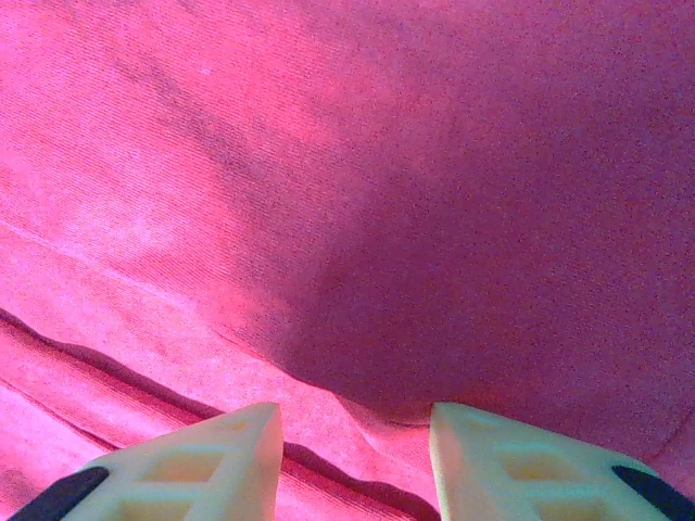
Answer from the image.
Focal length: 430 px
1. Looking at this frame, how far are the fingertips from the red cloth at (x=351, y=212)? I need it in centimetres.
4.6 cm
